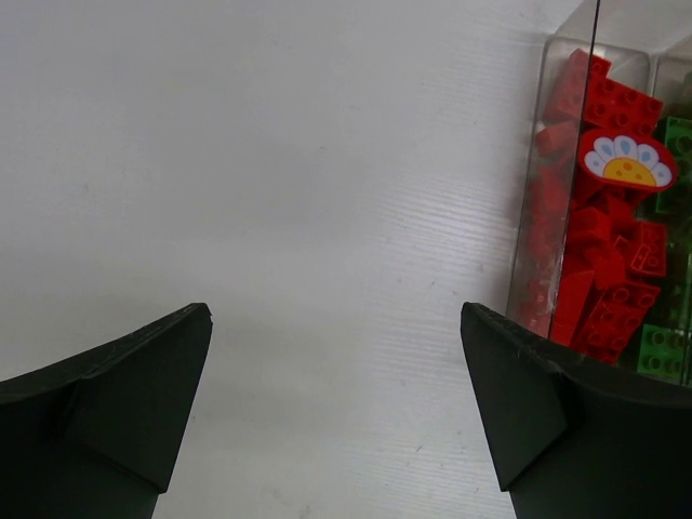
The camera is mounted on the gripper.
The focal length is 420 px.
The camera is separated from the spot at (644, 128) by 26.8 centimetres.
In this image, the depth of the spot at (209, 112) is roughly 27.8 centimetres.
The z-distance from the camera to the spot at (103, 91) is 27.6 centimetres.
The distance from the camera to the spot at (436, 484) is 28.1 centimetres.
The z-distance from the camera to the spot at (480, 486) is 28.2 centimetres.
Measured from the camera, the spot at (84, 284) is 27.3 centimetres away.
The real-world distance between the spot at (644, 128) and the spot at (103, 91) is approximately 35.3 centimetres.
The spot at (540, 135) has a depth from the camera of 28.2 centimetres.
